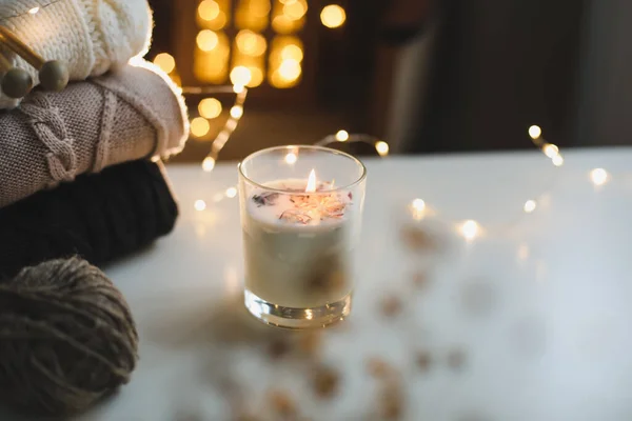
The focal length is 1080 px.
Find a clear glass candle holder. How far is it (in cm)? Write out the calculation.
Location: (300, 233)
Edge pixels: (296, 327), (302, 146)
Size in pixels = sqrt((302 - 296)^2 + (327 - 146)^2) = 181 px
Actual size: about 10.4 cm
Distance = focal length * actual size / size in pixels = 1080 * 10.4 / 181 = 62.1 cm
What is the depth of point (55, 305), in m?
0.541
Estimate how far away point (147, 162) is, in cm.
69.2
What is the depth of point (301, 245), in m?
0.608
